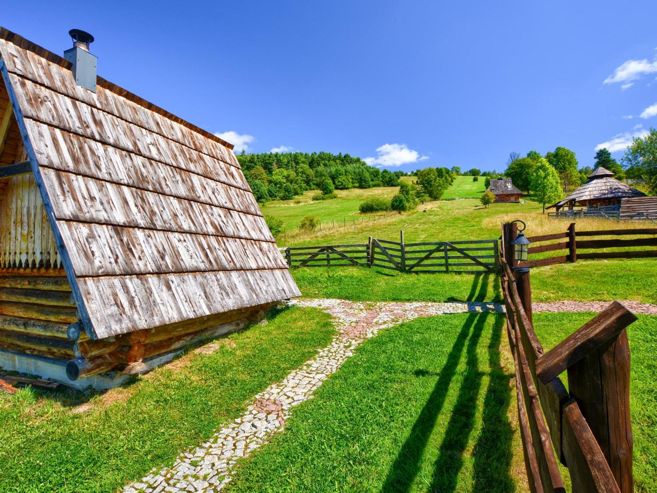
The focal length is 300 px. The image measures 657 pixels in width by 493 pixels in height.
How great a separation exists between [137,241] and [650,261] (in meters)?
17.0

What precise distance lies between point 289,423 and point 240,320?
4.25 meters

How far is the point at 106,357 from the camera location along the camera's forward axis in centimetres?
509

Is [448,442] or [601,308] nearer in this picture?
[448,442]

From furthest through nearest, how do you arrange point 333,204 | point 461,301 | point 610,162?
point 610,162 → point 333,204 → point 461,301

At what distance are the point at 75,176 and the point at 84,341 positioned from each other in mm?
2685

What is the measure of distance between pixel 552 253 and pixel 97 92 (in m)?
17.8

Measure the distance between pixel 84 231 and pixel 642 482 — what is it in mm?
7413

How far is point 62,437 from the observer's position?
3.95m

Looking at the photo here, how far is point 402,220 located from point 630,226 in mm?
19268

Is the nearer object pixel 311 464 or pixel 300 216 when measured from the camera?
pixel 311 464

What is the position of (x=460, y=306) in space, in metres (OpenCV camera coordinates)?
(4.05, 1.84, 9.32)

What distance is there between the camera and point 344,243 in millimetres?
24000

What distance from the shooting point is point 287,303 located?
10492 millimetres

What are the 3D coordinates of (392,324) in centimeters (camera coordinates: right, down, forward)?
(171, 209, 806)

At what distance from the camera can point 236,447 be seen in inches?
150

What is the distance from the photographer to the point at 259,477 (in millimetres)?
3262

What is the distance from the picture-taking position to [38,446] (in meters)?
3.79

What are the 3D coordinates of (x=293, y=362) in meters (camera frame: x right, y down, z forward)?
(-0.70, 2.32, 6.07)

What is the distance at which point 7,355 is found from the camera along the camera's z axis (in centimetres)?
624

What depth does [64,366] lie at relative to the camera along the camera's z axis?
17.8 ft

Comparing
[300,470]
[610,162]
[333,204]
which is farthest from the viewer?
[610,162]
